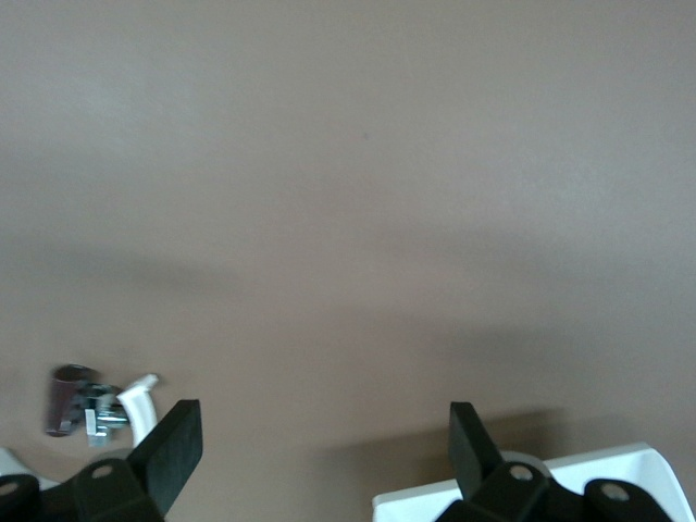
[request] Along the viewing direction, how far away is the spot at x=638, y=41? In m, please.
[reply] approximately 0.371 m
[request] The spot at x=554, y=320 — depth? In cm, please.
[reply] approximately 42.5 cm
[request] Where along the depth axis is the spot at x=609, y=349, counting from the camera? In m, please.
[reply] approximately 0.437 m
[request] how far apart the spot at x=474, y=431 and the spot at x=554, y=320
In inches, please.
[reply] approximately 13.5 in
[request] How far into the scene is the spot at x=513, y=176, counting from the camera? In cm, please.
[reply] approximately 39.0 cm
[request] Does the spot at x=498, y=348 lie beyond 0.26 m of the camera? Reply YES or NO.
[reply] YES
